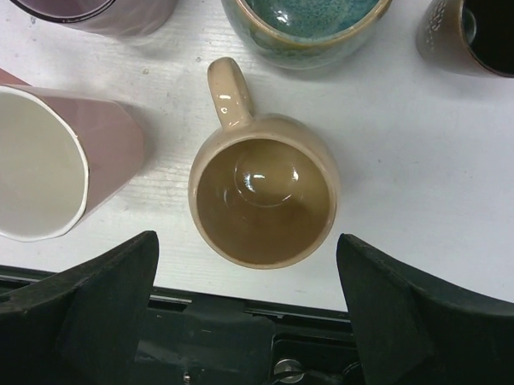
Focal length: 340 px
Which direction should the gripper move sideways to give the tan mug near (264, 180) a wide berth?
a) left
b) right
a
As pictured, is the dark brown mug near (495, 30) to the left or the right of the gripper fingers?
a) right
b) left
a
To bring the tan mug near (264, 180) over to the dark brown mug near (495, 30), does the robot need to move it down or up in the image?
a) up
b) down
a
